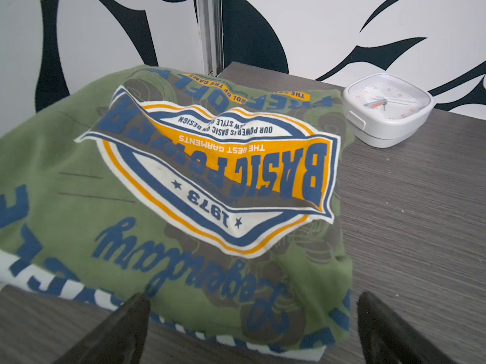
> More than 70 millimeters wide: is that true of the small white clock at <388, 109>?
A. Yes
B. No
A.
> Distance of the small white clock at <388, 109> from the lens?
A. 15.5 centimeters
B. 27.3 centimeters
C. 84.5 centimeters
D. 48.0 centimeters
B.
